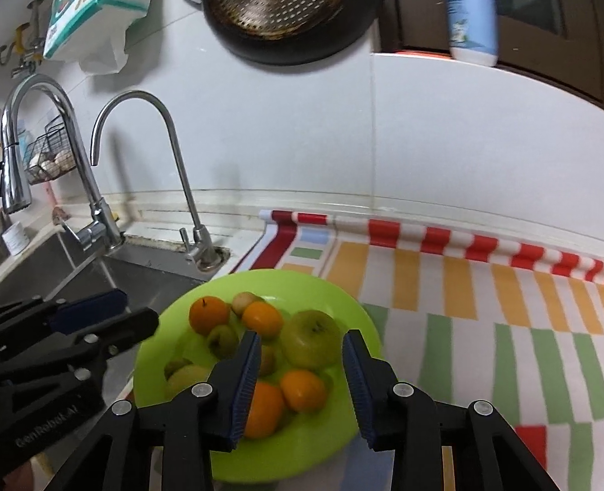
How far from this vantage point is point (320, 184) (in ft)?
1.217

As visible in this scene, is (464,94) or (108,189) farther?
(108,189)

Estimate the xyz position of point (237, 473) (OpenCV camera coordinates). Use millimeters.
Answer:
(-42, 147, 131)

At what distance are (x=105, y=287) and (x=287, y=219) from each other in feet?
1.077

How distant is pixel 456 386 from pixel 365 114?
29.9cm

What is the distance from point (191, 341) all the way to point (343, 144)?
28.5 cm

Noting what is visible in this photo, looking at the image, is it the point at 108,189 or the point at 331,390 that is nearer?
the point at 331,390

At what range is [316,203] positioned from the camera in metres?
0.388

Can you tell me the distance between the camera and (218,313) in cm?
24.0

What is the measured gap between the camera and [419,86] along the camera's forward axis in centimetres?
25.4

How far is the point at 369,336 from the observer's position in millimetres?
222

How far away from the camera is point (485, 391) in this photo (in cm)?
17.3

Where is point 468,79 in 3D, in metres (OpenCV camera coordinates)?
(0.184, -0.188, 0.226)

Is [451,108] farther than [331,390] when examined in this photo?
Yes

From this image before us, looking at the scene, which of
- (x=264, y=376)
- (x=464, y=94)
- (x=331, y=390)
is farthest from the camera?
(x=464, y=94)

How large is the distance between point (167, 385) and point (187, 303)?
11.6 centimetres

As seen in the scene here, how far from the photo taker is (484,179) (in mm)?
282

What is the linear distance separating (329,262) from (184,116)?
1.037 ft

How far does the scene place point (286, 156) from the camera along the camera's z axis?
1.197 ft

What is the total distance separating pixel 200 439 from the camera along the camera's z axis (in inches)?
2.00

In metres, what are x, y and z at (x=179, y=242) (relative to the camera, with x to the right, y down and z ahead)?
(-0.205, -0.007, 0.435)

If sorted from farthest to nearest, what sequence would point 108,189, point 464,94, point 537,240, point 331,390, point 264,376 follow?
1. point 108,189
2. point 537,240
3. point 464,94
4. point 264,376
5. point 331,390

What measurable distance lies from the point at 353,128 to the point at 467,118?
13.9 centimetres
